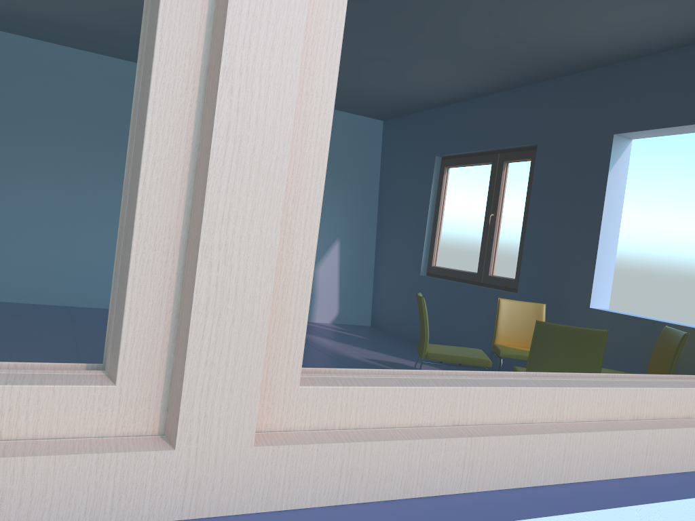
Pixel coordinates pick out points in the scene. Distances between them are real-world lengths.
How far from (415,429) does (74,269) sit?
19.4 feet

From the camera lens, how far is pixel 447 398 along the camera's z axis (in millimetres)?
669

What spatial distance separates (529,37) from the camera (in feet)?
13.4

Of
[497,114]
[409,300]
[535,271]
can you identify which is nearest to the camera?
[535,271]

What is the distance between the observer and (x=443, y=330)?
233 inches

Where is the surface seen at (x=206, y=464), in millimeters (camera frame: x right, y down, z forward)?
(-123, 178, 526)

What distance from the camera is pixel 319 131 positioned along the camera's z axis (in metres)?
0.57

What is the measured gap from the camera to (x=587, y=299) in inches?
173

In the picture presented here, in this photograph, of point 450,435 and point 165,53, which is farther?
point 450,435

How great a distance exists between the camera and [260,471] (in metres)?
0.55

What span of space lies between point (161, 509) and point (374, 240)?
681 centimetres

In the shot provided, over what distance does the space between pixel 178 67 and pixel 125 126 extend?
602 cm

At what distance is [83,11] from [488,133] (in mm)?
3582

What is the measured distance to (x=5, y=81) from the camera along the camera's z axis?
5573 millimetres

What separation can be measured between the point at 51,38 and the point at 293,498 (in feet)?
20.2

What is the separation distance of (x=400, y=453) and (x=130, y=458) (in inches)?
10.4

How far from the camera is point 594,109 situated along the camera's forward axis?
14.8 ft

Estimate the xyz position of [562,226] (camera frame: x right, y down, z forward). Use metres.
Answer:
(1.68, -0.27, 4.68)

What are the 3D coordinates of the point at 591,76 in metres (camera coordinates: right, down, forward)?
(1.86, -1.40, 4.58)

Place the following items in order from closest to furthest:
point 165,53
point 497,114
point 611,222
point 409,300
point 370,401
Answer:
point 165,53 → point 370,401 → point 611,222 → point 497,114 → point 409,300

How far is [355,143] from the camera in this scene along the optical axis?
723cm

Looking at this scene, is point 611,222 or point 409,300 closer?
point 611,222

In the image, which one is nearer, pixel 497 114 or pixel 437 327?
pixel 497 114
